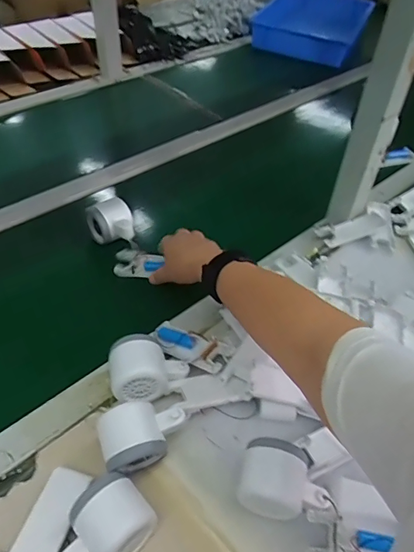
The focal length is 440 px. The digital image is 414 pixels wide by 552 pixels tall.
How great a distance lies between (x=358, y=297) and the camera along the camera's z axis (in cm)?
55.4

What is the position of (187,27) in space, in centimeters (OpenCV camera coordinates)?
(-5.1, -67.1, 119.1)

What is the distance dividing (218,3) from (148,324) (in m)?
1.021

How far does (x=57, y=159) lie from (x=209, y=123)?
0.316 metres

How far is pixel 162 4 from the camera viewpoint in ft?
4.334

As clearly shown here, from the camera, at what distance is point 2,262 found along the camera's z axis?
629mm

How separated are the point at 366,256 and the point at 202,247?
236 millimetres

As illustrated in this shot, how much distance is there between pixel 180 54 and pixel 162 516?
1017mm

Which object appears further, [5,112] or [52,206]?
[5,112]

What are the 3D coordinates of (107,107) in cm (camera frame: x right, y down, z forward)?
(-22.1, -37.5, 98.3)

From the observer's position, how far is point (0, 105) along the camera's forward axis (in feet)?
2.967

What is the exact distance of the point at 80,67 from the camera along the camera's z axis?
100.8 centimetres

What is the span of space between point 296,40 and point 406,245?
686 millimetres

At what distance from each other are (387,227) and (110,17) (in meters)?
0.693

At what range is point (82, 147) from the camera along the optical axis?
3.080 feet

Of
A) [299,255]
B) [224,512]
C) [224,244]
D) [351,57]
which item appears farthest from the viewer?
[351,57]

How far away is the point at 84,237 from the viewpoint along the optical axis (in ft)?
2.127

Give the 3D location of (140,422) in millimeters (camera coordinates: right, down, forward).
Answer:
(-63, 138, 417)

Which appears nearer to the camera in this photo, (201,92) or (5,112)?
(5,112)

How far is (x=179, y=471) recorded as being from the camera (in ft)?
1.449

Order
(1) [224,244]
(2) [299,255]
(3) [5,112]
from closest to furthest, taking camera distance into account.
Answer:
(2) [299,255]
(1) [224,244]
(3) [5,112]

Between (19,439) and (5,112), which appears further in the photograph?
(5,112)

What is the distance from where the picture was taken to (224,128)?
864 mm
